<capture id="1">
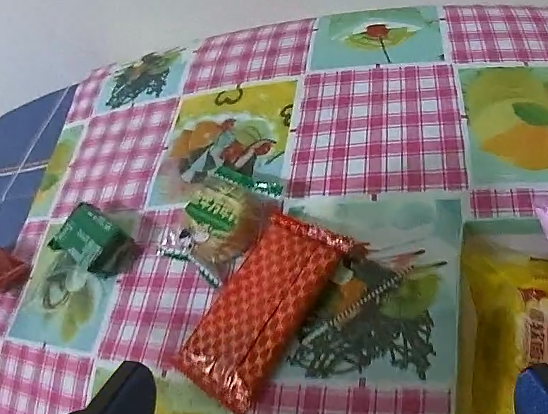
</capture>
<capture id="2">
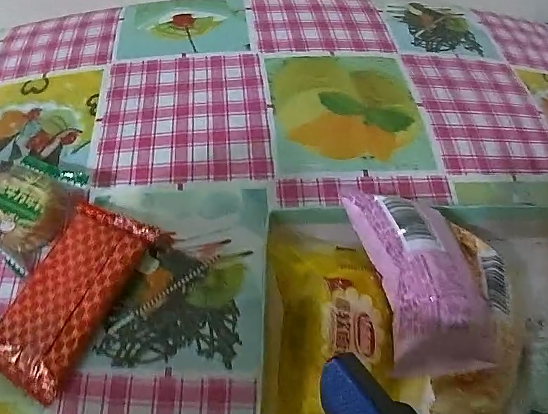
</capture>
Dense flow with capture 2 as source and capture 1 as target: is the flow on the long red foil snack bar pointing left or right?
right
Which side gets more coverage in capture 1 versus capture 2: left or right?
left
